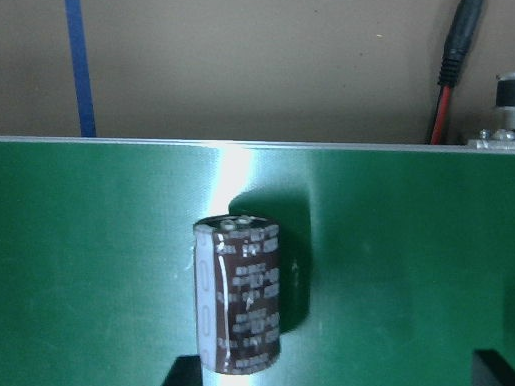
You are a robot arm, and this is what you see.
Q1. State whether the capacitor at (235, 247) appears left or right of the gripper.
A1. Left

